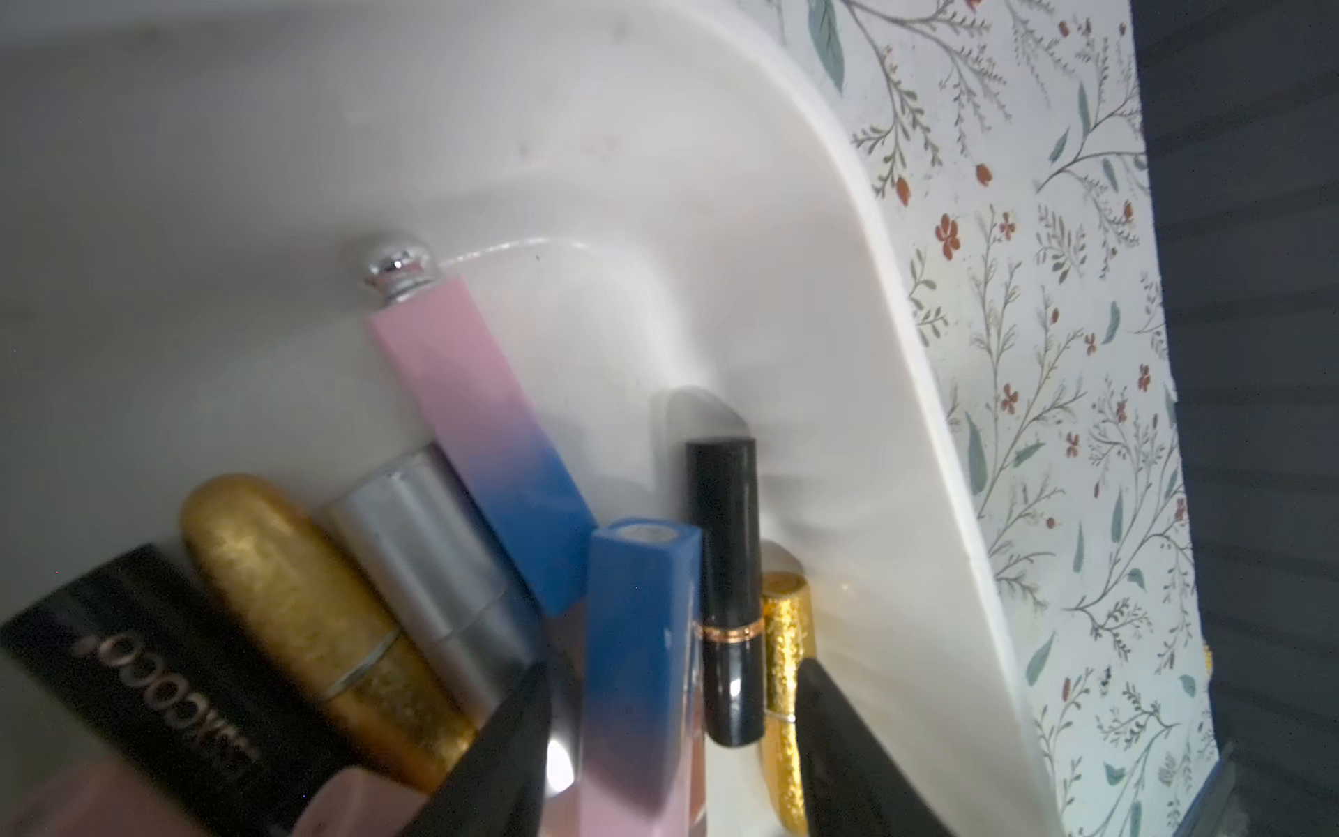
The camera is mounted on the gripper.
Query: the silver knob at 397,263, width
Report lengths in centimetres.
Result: 1.2 centimetres
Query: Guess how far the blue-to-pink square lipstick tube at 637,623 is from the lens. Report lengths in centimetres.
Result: 8.7 centimetres
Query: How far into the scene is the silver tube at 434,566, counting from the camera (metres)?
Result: 0.089 metres
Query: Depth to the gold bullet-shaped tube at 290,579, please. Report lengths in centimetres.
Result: 8.1 centimetres
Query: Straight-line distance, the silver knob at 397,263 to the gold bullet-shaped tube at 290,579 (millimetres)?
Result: 55 millimetres
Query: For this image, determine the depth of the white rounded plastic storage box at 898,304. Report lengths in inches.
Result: 3.3 inches
